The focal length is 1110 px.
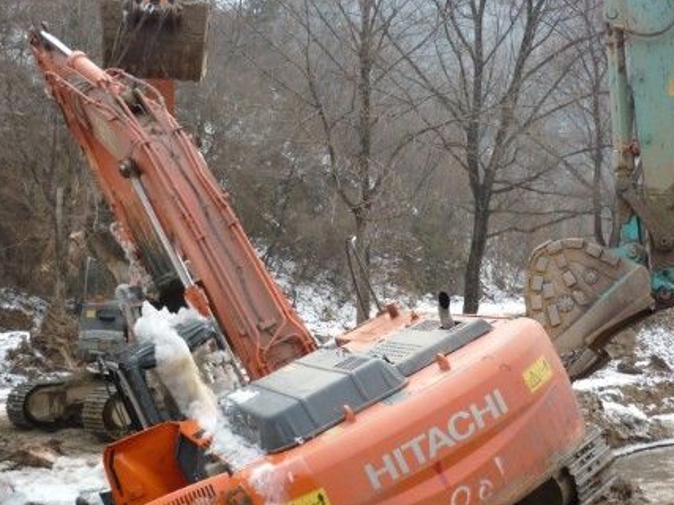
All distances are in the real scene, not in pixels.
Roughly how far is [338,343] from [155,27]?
3.94 m

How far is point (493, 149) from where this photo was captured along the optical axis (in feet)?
55.0

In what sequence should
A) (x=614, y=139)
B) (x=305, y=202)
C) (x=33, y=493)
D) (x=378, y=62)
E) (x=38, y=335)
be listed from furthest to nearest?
(x=305, y=202) > (x=38, y=335) > (x=378, y=62) > (x=33, y=493) > (x=614, y=139)

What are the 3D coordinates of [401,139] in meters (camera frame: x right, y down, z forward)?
(0.94, -1.64, 16.05)

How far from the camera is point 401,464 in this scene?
4.95 m

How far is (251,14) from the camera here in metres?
28.0

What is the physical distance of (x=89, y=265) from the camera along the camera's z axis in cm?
1740

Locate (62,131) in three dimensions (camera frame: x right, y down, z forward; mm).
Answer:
(-5464, -2406, 22256)

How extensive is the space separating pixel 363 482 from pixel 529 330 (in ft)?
4.83

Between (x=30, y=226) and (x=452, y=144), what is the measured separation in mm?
15322

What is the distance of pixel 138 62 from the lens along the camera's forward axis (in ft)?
31.0

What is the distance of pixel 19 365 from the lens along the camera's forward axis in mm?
21924

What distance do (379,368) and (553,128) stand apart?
19.1 meters

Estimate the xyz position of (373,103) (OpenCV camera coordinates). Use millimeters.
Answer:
(512, -2098, 15541)

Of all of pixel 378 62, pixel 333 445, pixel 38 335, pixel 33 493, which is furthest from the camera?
pixel 38 335

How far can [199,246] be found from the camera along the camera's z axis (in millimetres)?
7491

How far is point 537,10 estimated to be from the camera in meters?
16.4

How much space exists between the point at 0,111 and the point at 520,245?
20.6m

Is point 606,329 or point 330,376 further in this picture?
point 606,329

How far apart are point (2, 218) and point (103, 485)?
63.1 feet

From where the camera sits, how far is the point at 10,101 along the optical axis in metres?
23.2

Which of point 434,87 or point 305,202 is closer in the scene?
point 434,87

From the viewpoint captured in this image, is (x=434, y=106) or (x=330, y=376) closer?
(x=330, y=376)
